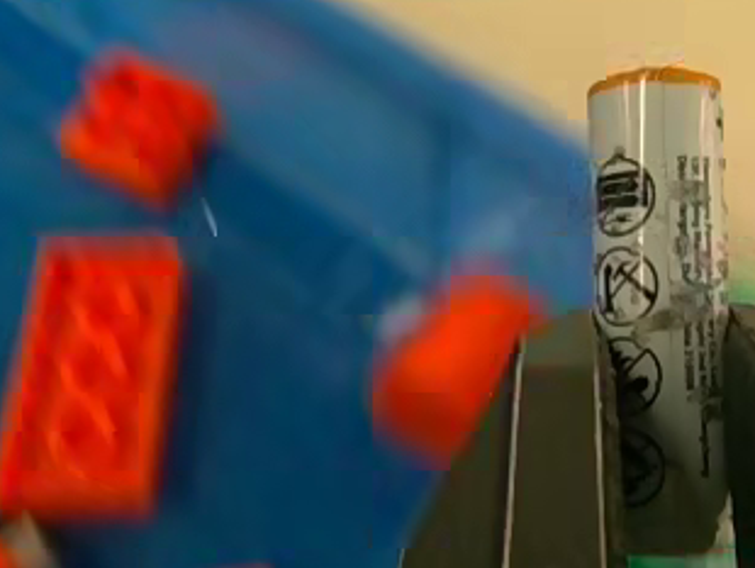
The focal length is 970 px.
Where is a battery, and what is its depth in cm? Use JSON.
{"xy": [656, 118], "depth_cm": 9.3}
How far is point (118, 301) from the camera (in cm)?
21.7
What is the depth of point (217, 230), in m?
0.24
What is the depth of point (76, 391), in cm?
20.1
